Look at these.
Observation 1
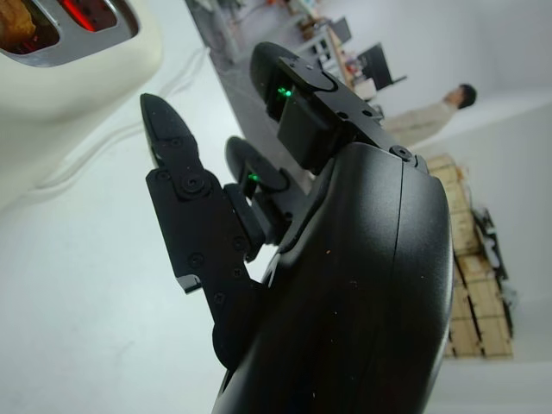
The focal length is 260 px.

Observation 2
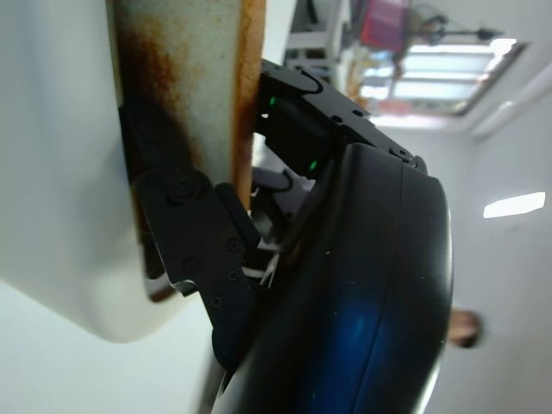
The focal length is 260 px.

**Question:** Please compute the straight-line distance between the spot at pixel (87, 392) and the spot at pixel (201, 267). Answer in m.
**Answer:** about 0.35m

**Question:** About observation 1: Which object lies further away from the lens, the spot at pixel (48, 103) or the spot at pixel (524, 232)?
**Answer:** the spot at pixel (524, 232)

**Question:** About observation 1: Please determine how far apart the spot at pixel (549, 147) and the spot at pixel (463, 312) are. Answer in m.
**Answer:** about 1.71m

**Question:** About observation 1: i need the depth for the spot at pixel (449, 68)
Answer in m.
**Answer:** about 2.68m

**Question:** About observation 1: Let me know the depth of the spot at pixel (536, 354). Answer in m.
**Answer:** about 2.19m

